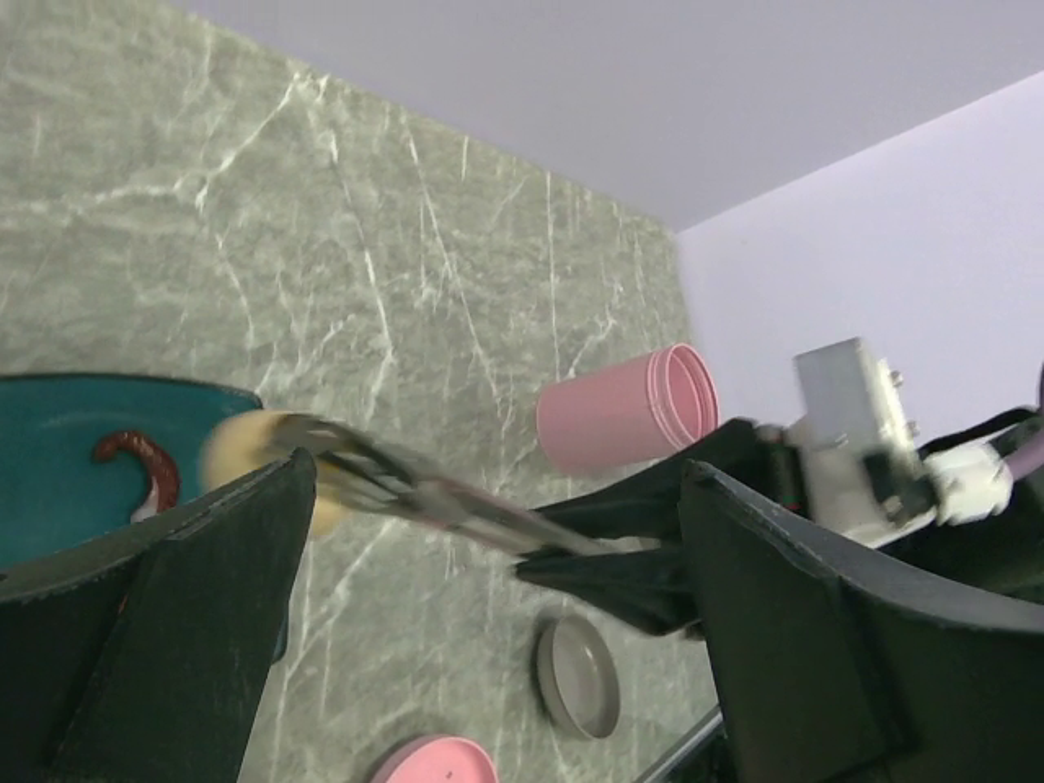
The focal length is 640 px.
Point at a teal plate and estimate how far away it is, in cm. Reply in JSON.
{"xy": [62, 498], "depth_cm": 33.1}
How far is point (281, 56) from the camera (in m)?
0.531
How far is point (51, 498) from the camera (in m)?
0.327
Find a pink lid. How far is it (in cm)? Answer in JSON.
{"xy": [429, 759], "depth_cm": 45.2}
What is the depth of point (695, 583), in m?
0.134
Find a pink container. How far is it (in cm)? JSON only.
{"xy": [643, 408], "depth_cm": 58.8}
